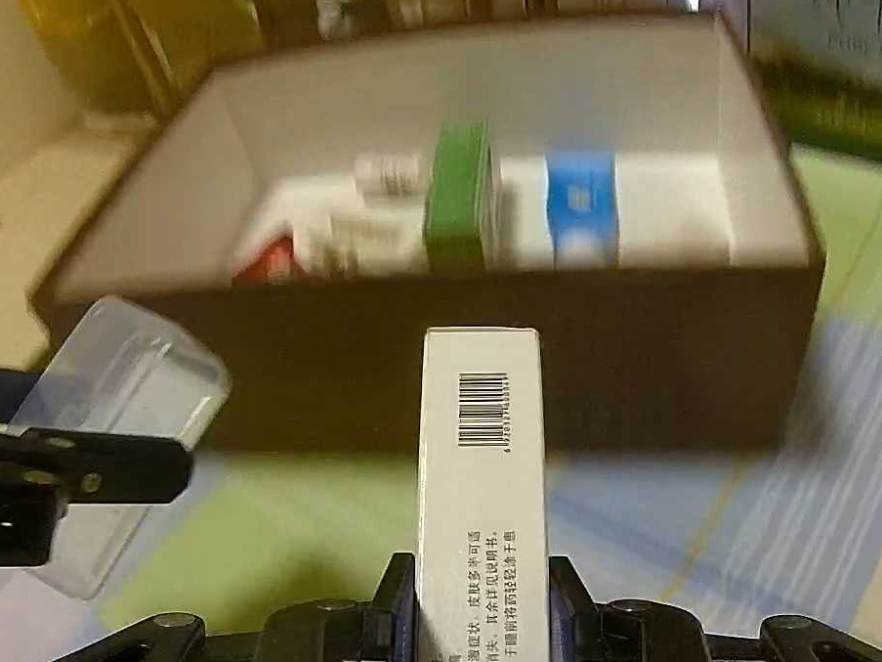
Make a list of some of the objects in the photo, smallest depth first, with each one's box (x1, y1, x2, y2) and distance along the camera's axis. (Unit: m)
1. brown open box: [34, 13, 823, 452]; 0.273 m
2. green small box: [423, 122, 497, 271]; 0.369 m
3. blue small box: [546, 152, 619, 265]; 0.431 m

